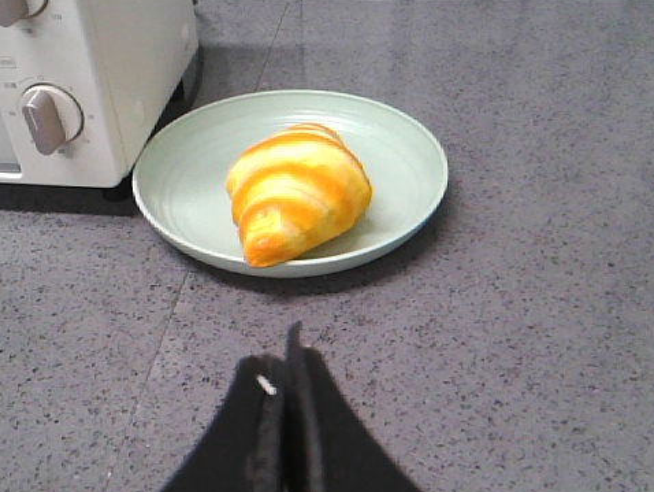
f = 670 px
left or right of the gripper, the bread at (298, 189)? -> Right
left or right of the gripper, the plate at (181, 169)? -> Left
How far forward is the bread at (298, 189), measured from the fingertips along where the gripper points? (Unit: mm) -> About 236 millimetres
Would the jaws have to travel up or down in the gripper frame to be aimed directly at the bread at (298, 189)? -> Down
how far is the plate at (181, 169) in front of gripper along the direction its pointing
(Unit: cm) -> About 33.8 centimetres
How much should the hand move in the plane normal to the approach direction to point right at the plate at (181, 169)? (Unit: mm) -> Left: 65 millimetres, down: 55 millimetres
